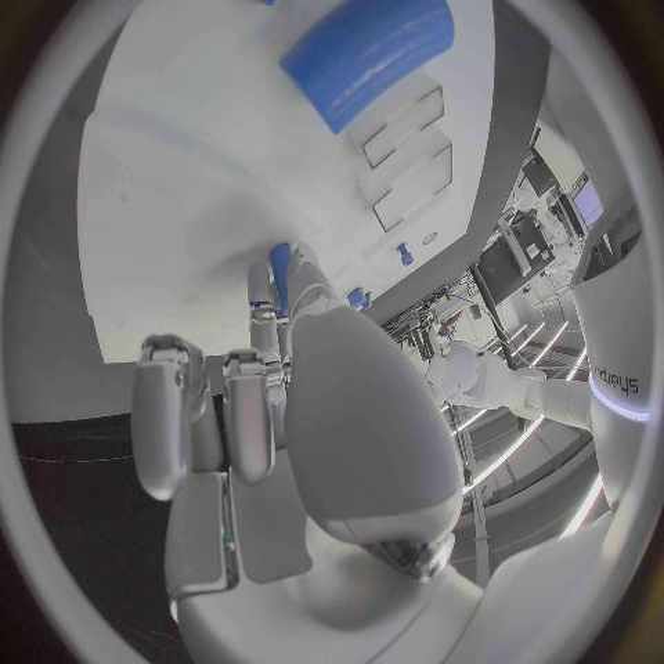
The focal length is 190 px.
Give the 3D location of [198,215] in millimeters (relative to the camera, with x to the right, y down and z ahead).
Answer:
(-69, -51, 80)

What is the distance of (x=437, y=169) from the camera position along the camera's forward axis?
0.100m

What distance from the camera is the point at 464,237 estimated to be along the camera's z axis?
28.6 cm

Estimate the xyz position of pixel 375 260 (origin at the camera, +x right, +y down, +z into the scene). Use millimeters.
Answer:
(60, -69, 215)

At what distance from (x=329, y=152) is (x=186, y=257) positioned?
0.101 metres

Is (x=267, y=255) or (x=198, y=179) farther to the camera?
(x=267, y=255)

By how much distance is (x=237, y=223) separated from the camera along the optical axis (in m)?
0.098

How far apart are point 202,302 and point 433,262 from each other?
1.280 feet

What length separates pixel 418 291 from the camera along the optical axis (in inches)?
19.39

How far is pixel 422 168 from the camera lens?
9.9cm

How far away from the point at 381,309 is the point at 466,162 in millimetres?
360

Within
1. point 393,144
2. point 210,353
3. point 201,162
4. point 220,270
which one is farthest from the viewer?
point 210,353

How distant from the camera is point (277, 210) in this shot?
106 mm

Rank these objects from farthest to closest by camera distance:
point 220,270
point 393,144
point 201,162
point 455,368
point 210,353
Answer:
point 455,368
point 210,353
point 220,270
point 393,144
point 201,162

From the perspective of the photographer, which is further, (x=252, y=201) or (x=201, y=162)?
(x=252, y=201)

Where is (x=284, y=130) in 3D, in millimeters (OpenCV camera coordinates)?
(-20, -77, 68)

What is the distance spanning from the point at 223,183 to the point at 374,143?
8.5 centimetres

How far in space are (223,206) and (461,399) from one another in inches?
17.55

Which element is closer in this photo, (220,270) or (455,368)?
(220,270)

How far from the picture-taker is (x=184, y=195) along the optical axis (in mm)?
69

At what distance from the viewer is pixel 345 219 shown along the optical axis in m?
0.140

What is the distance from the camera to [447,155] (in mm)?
90

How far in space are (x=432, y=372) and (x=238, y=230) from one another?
354mm
